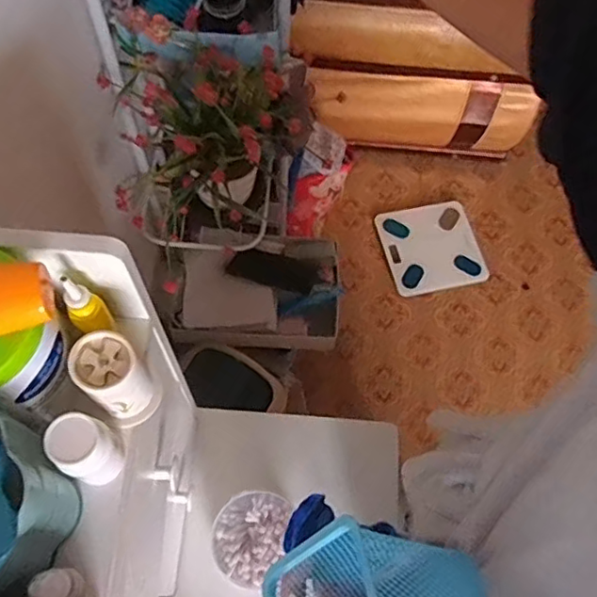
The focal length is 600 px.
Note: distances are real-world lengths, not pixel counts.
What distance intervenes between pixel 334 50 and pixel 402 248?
0.550 metres

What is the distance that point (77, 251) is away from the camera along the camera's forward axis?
35.9cm

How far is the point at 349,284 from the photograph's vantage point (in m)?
1.668

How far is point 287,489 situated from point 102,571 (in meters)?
0.355

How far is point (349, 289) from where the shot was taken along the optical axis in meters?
1.666

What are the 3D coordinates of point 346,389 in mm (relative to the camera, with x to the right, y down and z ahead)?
(124, 237, 1533)

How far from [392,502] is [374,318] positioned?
96.0 cm

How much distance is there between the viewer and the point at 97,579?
37.0 centimetres

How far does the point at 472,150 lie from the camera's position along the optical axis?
1798 mm

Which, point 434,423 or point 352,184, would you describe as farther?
point 352,184

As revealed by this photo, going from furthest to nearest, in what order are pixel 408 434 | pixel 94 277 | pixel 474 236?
pixel 474 236 > pixel 408 434 > pixel 94 277

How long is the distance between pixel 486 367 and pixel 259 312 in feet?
2.441

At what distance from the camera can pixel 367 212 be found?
180.0 centimetres

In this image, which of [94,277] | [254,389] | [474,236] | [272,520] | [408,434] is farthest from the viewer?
[474,236]

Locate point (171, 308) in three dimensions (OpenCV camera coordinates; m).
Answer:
(-0.244, 0.020, 1.155)

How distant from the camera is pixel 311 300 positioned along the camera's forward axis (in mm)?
1207

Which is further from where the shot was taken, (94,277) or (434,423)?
(434,423)

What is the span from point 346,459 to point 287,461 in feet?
0.235

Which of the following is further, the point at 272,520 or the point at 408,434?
the point at 408,434

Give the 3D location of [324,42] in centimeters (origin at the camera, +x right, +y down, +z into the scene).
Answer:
(6.2, -60.6, 147.4)

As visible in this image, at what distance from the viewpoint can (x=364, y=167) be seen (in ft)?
5.977

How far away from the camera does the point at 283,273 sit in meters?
1.207

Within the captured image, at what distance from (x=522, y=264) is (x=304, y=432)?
4.089 feet
